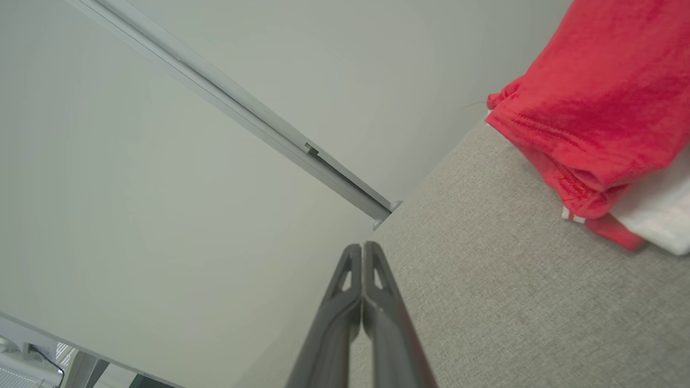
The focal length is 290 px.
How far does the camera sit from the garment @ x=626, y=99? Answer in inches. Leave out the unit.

5.7

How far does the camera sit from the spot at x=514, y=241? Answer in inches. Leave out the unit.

7.9

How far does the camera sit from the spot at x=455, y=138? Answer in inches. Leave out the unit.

26.5

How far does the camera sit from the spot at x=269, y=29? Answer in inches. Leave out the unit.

24.4

